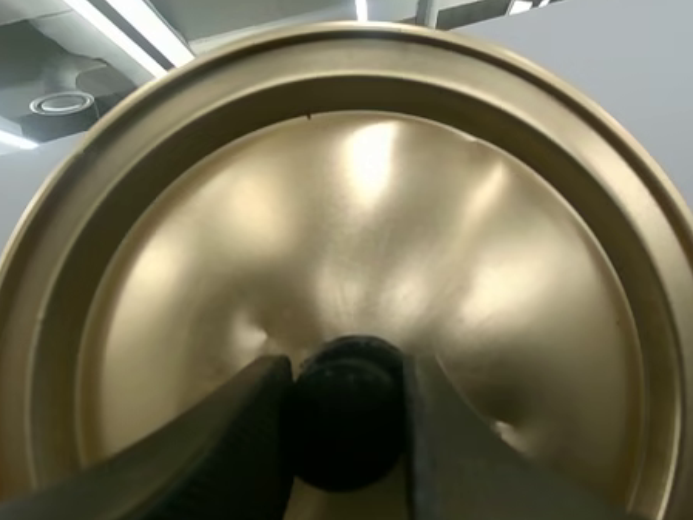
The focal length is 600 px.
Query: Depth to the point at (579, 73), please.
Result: around 0.474 m
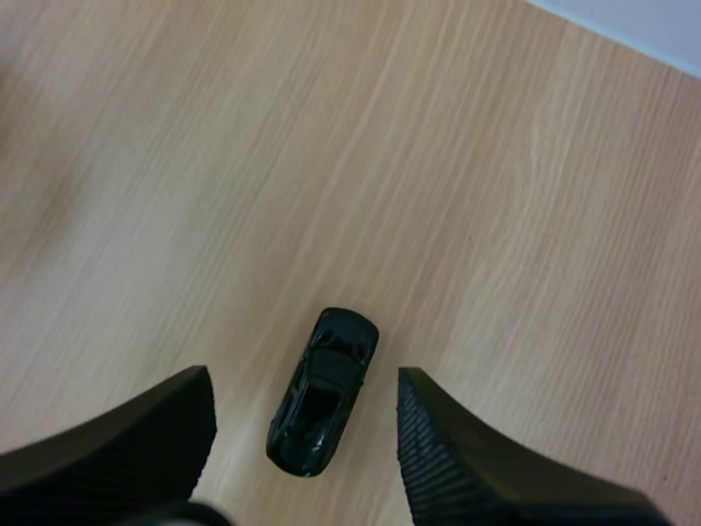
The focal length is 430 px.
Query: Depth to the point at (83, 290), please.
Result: around 0.185 m
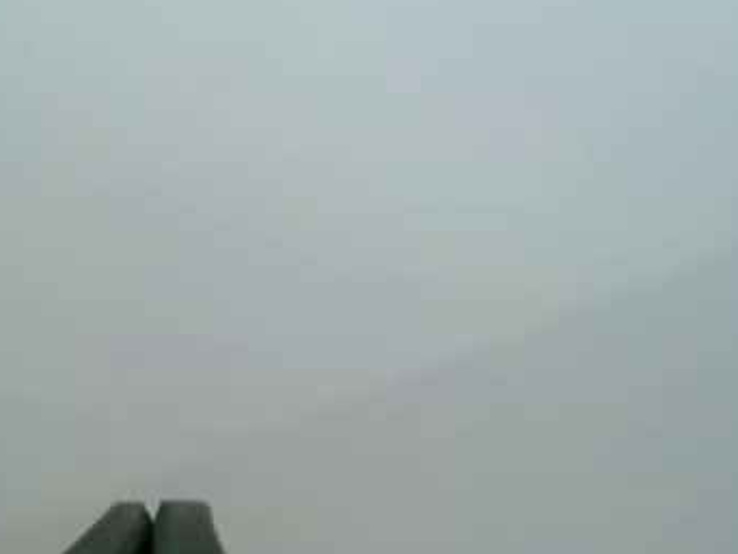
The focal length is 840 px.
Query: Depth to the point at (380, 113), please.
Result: around 0.425 m
